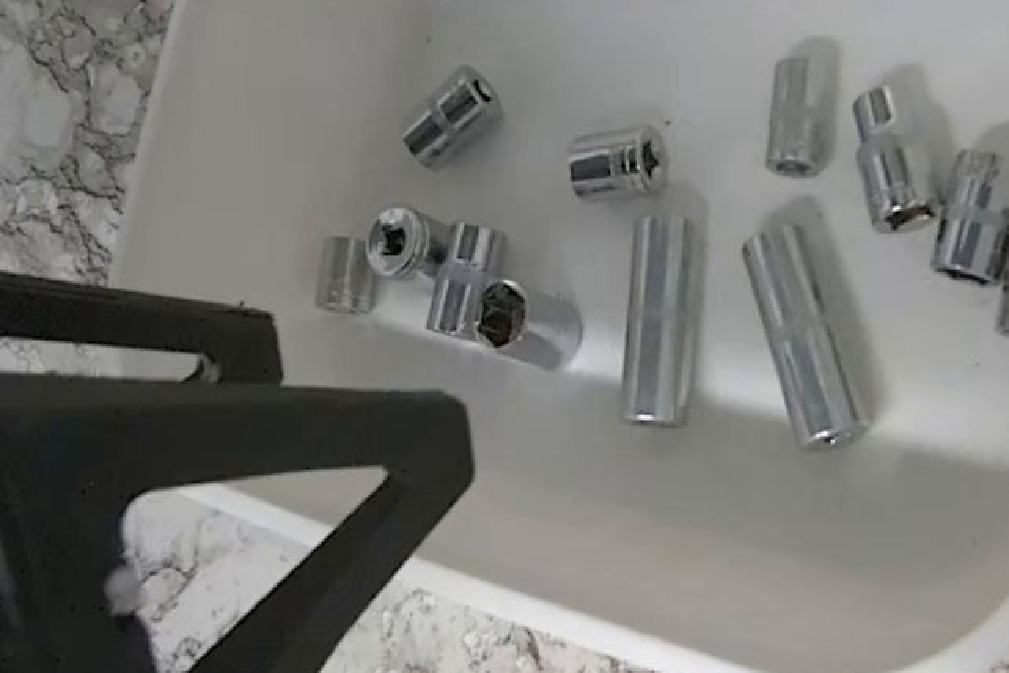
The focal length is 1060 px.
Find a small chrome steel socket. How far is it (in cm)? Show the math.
Position in the image: (816, 389)
Endpoints: (764, 230), (837, 446)
Apparent size = √((837 − 764)² + (446 − 230)²) = 228 px
Physical size ≈ 5.1 cm
Distance = focal length × physical size / apparent size = 1060 × 5.1 / 228 = 23.7 cm
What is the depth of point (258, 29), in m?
0.291
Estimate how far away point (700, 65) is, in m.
0.273
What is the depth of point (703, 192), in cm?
26.9
